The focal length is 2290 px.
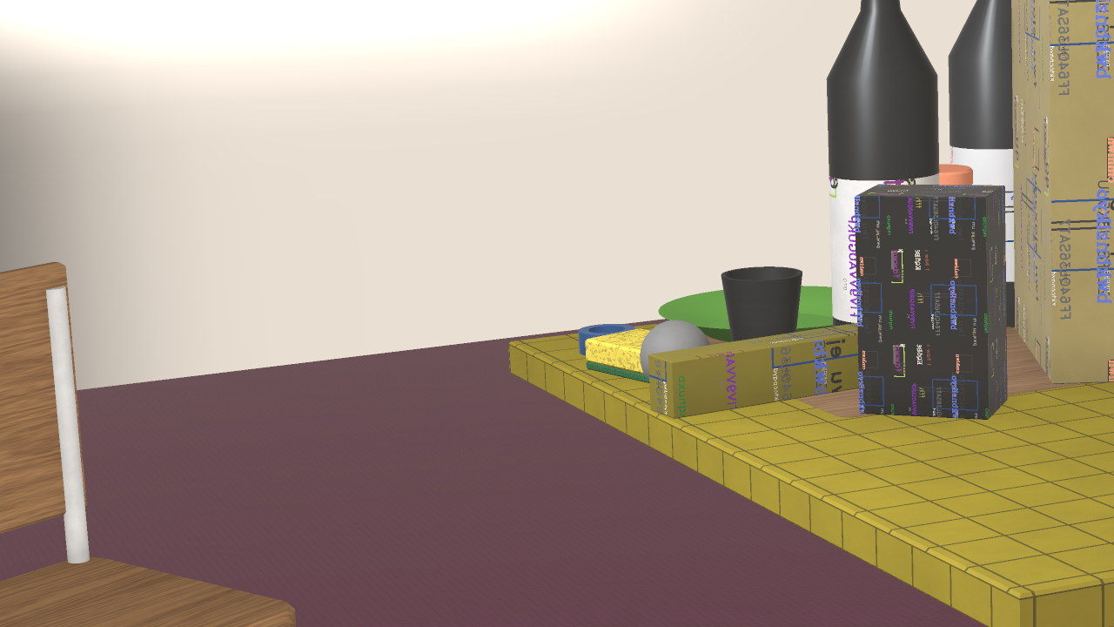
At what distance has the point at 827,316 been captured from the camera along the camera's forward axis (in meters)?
2.054

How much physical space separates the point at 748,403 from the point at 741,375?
2.3 centimetres

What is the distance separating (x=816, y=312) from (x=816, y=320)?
0.097 feet

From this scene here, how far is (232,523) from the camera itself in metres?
4.833

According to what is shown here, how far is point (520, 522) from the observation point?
474.0 centimetres

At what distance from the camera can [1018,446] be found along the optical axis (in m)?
1.586

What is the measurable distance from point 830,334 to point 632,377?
174mm

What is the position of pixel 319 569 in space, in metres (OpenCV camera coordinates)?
(-0.463, 0.500, 4.474)

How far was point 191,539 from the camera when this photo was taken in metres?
4.730

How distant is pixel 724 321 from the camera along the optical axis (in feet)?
6.734

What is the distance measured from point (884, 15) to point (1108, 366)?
32.4 cm

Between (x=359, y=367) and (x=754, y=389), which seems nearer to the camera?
(x=754, y=389)

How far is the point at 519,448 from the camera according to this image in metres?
5.352

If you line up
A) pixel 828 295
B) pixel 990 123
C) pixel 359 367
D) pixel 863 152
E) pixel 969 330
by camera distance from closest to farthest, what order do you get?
pixel 969 330 → pixel 863 152 → pixel 990 123 → pixel 828 295 → pixel 359 367

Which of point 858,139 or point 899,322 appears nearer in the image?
point 899,322

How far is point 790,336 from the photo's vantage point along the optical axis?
69.91 inches

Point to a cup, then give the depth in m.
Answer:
[761,300], 1.844 m

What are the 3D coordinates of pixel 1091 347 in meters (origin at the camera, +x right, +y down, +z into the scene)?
(0.410, 0.026, 1.758)
